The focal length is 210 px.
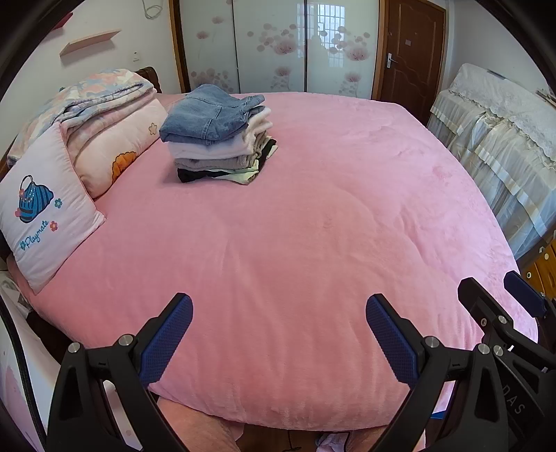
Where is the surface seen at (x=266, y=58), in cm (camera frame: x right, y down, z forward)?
(-10.6, -175.4, 157.2)

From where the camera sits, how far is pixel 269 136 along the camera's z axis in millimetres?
739

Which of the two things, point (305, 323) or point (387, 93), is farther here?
point (387, 93)

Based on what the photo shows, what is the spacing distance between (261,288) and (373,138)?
2.551 feet

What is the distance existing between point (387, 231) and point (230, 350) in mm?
405

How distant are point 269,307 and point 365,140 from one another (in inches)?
29.41

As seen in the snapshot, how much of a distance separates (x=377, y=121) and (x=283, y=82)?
1346mm

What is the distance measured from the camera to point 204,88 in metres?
0.59

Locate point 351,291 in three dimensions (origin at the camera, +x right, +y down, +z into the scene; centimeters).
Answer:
(13.1, 9.8, 35.6)

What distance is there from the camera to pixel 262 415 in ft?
0.79

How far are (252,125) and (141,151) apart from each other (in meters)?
0.58

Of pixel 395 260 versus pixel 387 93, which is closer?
pixel 395 260

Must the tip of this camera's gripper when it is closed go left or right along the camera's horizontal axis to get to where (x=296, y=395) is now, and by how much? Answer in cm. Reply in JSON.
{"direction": "right", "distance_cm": 2.9}

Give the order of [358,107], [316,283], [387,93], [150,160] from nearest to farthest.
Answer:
[316,283] < [150,160] < [358,107] < [387,93]

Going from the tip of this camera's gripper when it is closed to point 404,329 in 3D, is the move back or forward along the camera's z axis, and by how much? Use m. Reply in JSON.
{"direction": "back", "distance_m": 0.059}

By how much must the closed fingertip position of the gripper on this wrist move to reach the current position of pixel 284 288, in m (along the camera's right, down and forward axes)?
(0.012, 0.056, 0.239)

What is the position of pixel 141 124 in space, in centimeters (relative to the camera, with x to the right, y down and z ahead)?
(-61.3, -50.3, 72.2)

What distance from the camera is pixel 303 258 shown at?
0.41 m

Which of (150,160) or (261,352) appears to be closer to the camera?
(261,352)

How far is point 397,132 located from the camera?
0.84 meters

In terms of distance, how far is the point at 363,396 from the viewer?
24.0cm

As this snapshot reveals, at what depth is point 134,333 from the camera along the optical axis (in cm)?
30.7

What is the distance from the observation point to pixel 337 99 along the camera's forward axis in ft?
3.95

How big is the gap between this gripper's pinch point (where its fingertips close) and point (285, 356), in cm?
22.2

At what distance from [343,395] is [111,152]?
0.98 metres

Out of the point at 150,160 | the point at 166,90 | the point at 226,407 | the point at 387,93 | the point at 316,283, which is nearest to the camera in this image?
the point at 226,407

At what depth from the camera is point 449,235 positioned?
42.5 cm
